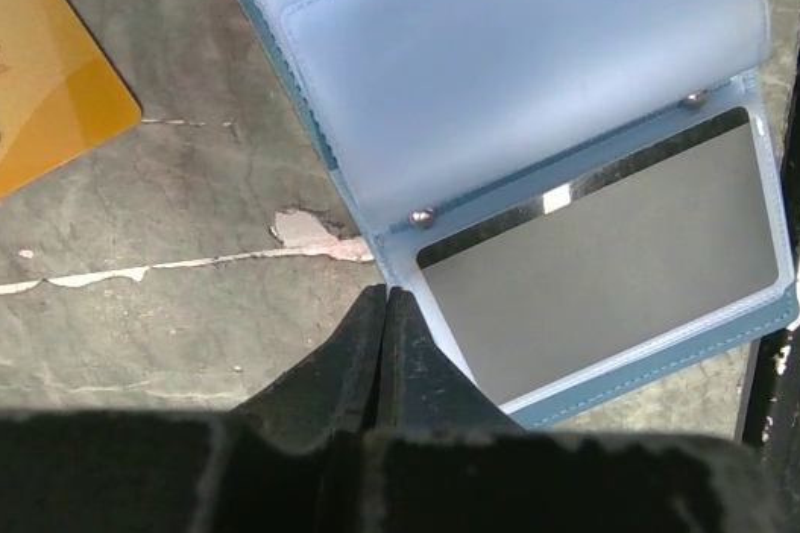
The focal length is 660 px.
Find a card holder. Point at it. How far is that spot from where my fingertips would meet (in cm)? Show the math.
Where the fingertips would meet: pixel (391, 302), depth ≈ 14.9 cm
Card holder: pixel (494, 46), depth ≈ 13.8 cm
Forward = object depth − fingertip depth = 13.8 − 14.9 = -1.1 cm
Right of the fingertips ≈ 2.2 cm
Down from the fingertips ≈ -5.5 cm
Distance = √(forward² + right² + down²) = √((-1.1)² + 2.2² + (-5.5)²) = 6.0 cm
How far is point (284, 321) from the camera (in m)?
0.17
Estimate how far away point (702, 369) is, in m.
0.20
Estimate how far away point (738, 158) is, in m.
0.16
